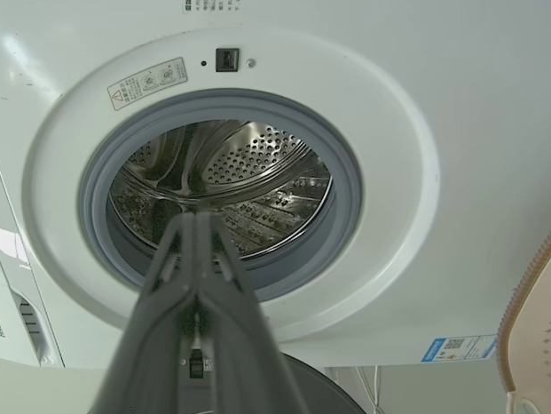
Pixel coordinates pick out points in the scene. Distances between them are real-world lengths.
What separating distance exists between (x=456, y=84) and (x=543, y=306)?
0.286m

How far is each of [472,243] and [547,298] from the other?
97 mm

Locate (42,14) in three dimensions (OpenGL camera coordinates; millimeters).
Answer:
(-195, 163, -337)

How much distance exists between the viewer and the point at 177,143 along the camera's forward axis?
0.869 meters

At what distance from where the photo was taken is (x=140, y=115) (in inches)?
17.14

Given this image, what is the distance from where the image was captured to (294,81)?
44.1 centimetres

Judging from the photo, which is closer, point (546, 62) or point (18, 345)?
point (546, 62)

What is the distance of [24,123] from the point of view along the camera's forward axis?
39.5 centimetres

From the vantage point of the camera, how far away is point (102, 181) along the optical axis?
1.532 ft

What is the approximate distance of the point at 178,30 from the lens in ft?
1.210

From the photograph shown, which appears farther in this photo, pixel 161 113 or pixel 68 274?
pixel 68 274

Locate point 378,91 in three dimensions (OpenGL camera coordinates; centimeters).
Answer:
(9.9, 11.4, -46.2)

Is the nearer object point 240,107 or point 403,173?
point 240,107

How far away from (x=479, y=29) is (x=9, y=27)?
41.3cm

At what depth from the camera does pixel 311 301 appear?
66.5 centimetres

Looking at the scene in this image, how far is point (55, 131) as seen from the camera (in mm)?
420

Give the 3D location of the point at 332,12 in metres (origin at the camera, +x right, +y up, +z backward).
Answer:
(0.046, 0.165, -0.387)

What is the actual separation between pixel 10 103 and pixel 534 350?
65.0 cm

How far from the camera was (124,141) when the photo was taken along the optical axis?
1.461 feet

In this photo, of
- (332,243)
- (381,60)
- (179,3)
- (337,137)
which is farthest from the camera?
(332,243)

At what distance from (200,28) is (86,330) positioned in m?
0.465

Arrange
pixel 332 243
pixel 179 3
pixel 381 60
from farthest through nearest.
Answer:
pixel 332 243, pixel 381 60, pixel 179 3

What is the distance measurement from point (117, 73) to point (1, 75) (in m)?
0.106
